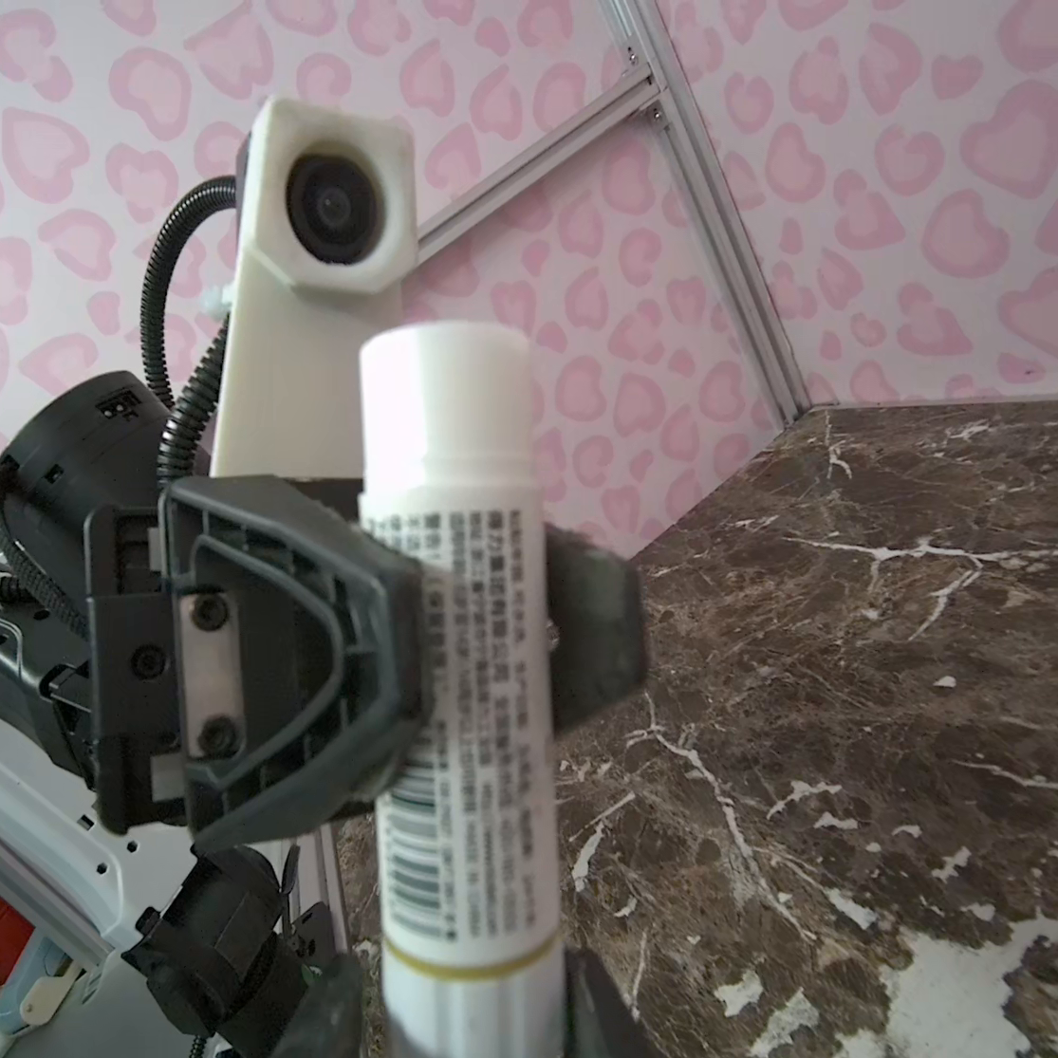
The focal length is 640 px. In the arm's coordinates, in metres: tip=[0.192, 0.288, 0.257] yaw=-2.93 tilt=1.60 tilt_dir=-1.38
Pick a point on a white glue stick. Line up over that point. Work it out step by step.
White glue stick: pixel (457, 641)
Spot straight below the gripper: (448, 935)
Offset right in the picture ≈ 0.026 m
Offset up in the picture ≈ 0.002 m
Picture right, in the arm's axes = (cos(yaw), sin(yaw)) = (cos(-2.93), sin(-2.93)) = (-0.978, -0.210)
Picture up, in the arm's axes = (-sin(yaw), cos(yaw)) = (0.210, -0.978)
Move = offset right × picture right + offset up × picture up = 0.026 × (-0.978, -0.210) + 0.002 × (0.210, -0.978) = (-0.025, -0.007) m
New position = tip + move = (0.192, 0.288) + (-0.025, -0.007) = (0.167, 0.281) m
Distance to move = √((-0.025)² + (-0.007)²) = 0.026 m
Lined up before the move (within 0.02 m)? 0.026 ≥ 0.02, so no
